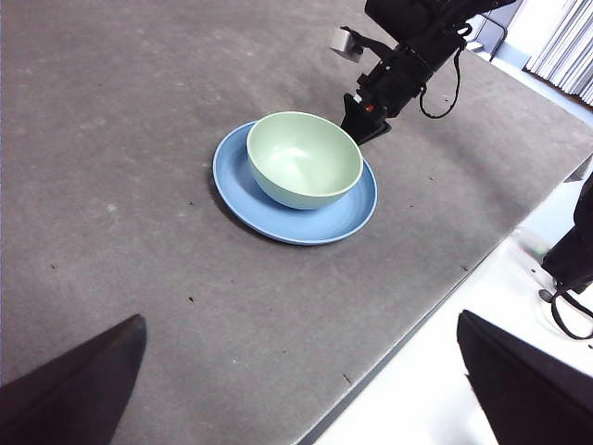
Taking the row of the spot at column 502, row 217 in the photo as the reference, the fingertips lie below it.
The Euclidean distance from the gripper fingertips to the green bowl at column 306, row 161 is 43.9 cm.
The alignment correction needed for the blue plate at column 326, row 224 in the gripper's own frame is 2.6 cm to the right and 10.2 cm down.
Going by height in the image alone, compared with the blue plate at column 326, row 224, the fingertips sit lower.
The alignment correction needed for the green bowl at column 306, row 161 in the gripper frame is 0.2 cm to the right and 4.6 cm down.
